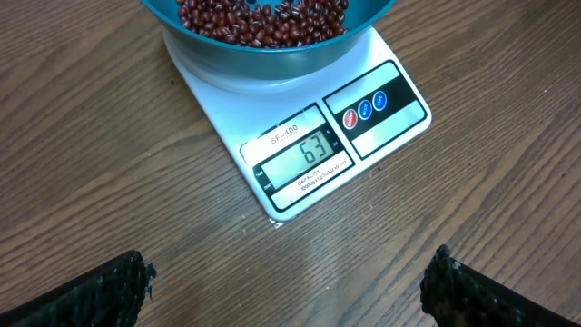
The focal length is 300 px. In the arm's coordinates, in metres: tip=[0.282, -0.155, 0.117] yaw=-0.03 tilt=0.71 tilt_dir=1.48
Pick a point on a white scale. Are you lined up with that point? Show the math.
White scale: at (307, 127)
Going straight down, the gripper lands at: (280, 253)
Error right in the image ≈ 0.017 m
Error up in the image ≈ 0.091 m
Image right, in the arm's axes = (cos(yaw), sin(yaw)) = (cos(-0.03), sin(-0.03)) = (1.000, -0.030)
Image up, in the arm's axes = (-sin(yaw), cos(yaw)) = (0.030, 1.000)
Move = error right · image right + error up · image up = 0.017 · (1.000, -0.030) + 0.091 · (0.030, 1.000) = (0.020, 0.090) m
Target = tip + move = (0.282, -0.155) + (0.020, 0.090) = (0.302, -0.065) m
Length of the move = √(0.020² + 0.090²) = 0.092 m
Lined up (within 0.02 m)? 0.092 ≥ 0.02, so no
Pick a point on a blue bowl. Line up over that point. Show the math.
Blue bowl: at (265, 64)
Going straight down, the gripper lands at: (280, 253)
Error right in the image ≈ -0.012 m
Error up in the image ≈ 0.099 m
Image right, in the arm's axes = (cos(yaw), sin(yaw)) = (cos(-0.03), sin(-0.03)) = (1.000, -0.030)
Image up, in the arm's axes = (-sin(yaw), cos(yaw)) = (0.030, 1.000)
Move = error right · image right + error up · image up = -0.012 · (1.000, -0.030) + 0.099 · (0.030, 1.000) = (-0.009, 0.099) m
Target = tip + move = (0.282, -0.155) + (-0.009, 0.099) = (0.273, -0.056) m
Length of the move = √((-0.009)² + 0.099²) = 0.099 m
Lined up before moving (within 0.02 m)? 0.099 ≥ 0.02, so no
